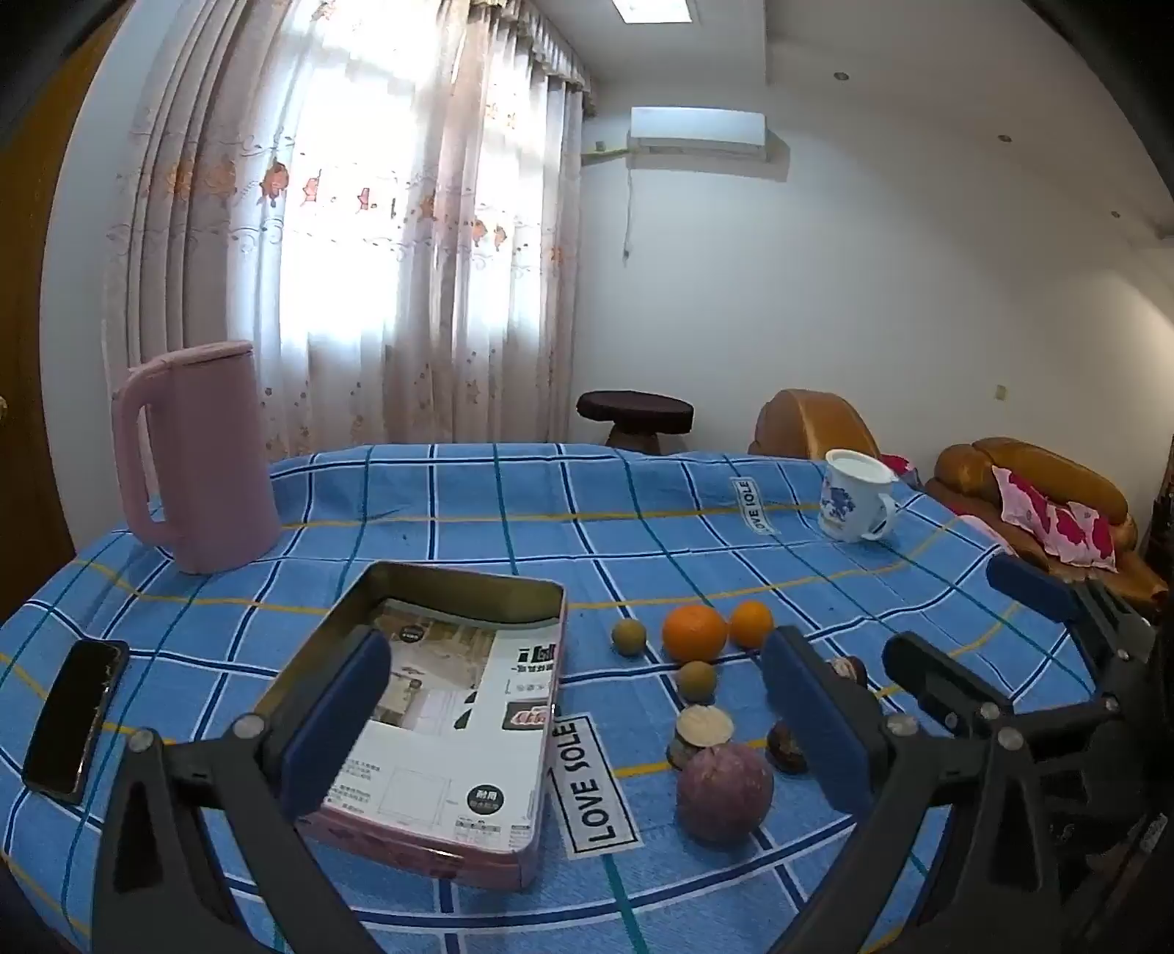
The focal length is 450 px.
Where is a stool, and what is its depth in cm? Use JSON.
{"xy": [637, 415], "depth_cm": 214.7}
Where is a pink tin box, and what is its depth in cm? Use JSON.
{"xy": [438, 789], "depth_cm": 19.0}
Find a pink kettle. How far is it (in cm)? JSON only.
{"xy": [197, 395], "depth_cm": 28.6}
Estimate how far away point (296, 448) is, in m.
1.047
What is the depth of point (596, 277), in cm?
247.6
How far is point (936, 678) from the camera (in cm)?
9.3
